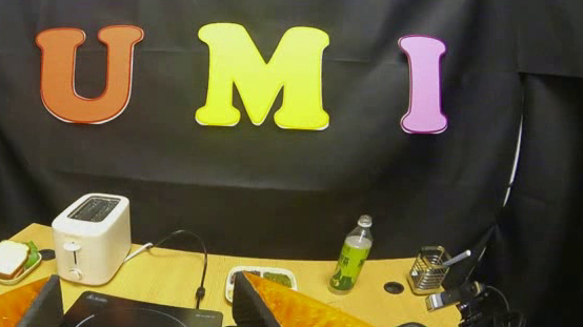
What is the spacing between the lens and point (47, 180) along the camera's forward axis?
0.724 meters

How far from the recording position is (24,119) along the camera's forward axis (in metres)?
0.675

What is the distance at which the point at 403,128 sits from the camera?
876 mm

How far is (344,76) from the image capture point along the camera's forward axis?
818 millimetres

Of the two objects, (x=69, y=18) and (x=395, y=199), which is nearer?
(x=69, y=18)

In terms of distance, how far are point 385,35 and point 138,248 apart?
34.53 inches

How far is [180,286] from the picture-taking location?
2.064 ft

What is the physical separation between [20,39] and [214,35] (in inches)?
21.39

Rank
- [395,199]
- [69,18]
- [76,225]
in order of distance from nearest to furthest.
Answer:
[76,225]
[69,18]
[395,199]

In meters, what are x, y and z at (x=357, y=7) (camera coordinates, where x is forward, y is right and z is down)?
(0.790, 0.207, -0.437)

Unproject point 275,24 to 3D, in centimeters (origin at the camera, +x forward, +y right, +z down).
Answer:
(75.9, -1.8, -37.6)

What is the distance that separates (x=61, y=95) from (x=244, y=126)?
0.483 metres

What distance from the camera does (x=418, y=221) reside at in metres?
0.948

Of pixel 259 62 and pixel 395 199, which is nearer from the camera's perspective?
pixel 259 62

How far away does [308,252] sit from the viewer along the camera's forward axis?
902 millimetres

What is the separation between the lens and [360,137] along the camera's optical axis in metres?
0.857

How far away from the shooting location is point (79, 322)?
395mm

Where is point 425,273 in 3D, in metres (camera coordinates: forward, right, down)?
(0.673, 0.321, 0.267)

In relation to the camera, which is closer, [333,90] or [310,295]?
[310,295]

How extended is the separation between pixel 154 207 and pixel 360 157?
549 millimetres

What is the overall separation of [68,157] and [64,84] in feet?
0.730

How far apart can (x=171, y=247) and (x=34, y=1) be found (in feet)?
2.836

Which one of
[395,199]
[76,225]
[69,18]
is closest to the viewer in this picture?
[76,225]
